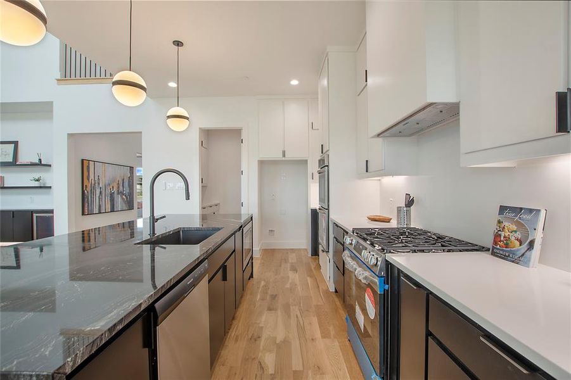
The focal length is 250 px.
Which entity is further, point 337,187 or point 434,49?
point 337,187

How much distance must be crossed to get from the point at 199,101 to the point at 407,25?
399 cm

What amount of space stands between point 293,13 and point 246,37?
0.63 m

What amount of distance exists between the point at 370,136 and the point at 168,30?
7.93ft

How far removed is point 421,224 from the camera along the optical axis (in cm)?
204

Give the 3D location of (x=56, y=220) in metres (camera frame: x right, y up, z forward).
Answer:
(-4.15, -0.54, 4.51)

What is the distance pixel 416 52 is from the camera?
1.26m

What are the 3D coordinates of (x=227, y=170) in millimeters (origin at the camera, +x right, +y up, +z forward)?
(-1269, 439, 5484)

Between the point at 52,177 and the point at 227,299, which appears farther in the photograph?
the point at 52,177

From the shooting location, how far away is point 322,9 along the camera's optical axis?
2.36m

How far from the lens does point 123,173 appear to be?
236 inches

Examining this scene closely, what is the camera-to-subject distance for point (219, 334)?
5.47 ft

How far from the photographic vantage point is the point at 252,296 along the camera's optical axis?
2807 millimetres

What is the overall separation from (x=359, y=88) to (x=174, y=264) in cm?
255

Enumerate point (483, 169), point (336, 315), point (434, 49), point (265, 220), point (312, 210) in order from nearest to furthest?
point (434, 49) → point (483, 169) → point (336, 315) → point (312, 210) → point (265, 220)

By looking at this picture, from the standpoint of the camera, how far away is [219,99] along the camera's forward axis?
180 inches

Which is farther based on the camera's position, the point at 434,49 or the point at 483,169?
the point at 483,169

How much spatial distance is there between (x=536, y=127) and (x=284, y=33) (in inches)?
102

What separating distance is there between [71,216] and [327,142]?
4.83 metres

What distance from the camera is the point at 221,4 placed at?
230cm

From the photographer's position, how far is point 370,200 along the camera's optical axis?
9.67 feet

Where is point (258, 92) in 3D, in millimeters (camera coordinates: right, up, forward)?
(-478, 1717, 4371)

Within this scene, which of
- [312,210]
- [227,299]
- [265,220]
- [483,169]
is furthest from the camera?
[265,220]
